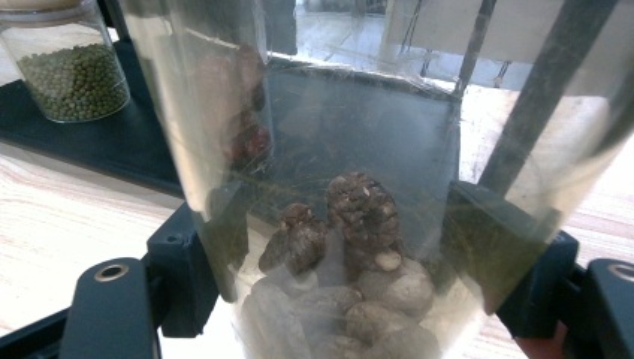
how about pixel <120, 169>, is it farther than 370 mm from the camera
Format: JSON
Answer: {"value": false}
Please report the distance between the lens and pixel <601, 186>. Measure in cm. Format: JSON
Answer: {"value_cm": 22.4}
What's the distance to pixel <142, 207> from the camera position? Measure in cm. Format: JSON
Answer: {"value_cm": 19.7}
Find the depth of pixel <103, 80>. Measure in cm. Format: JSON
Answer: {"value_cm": 24.6}
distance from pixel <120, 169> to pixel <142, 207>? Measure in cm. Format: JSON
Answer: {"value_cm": 3.1}
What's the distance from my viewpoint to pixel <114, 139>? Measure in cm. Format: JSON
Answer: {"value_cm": 23.3}
